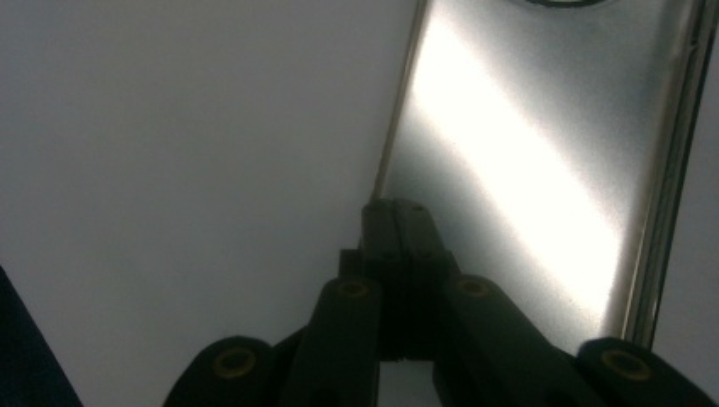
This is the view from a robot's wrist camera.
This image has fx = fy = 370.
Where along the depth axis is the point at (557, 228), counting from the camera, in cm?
10.7 cm

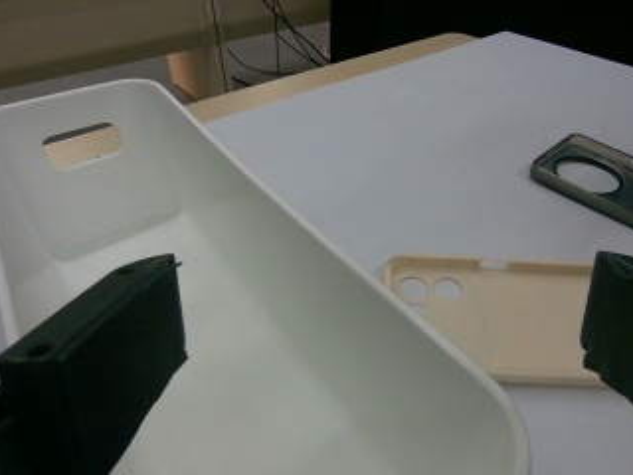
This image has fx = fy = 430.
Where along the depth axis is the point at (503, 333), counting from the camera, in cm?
22.7 cm

